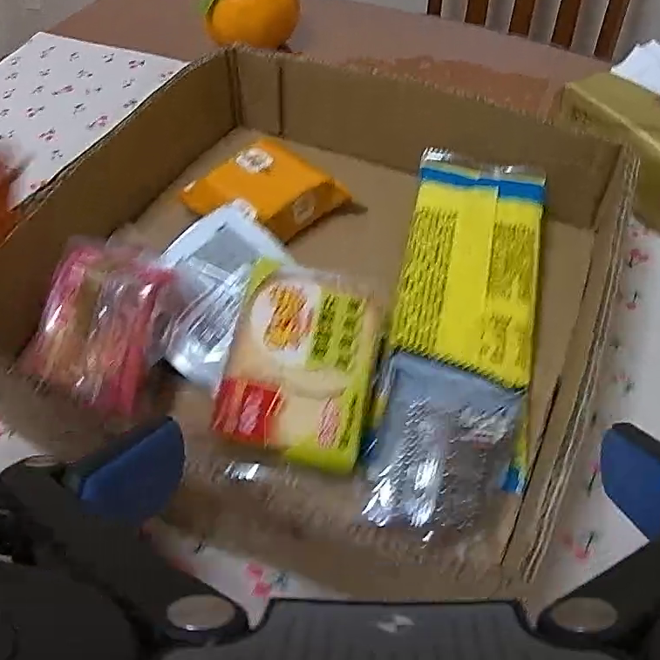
Question: Quick one: depth of the orange pack near (288, 193), in metres? Number only.
Answer: 0.329

Question: Quick one: depth of the yellow pack near (467, 284), in metres? Number only.
Answer: 0.303

Question: Quick one: depth of the shallow cardboard box near (365, 126), in metres? Number only.
Answer: 0.386

Question: Grasp planning: width of the yellow pack near (467, 284), in metres? Number only.
Answer: 0.065

